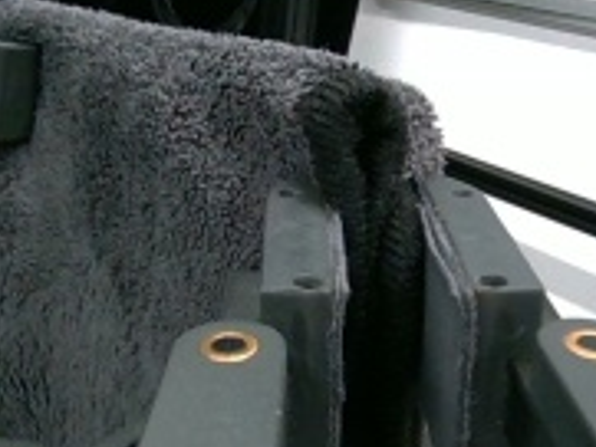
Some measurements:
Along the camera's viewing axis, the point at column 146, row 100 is six inches out.
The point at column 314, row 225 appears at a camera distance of four inches.
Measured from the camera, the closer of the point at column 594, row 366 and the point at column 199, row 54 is the point at column 594, row 366.
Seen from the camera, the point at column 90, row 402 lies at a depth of seven inches.
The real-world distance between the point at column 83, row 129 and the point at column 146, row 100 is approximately one inch.
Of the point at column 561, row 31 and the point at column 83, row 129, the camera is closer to the point at column 83, row 129.
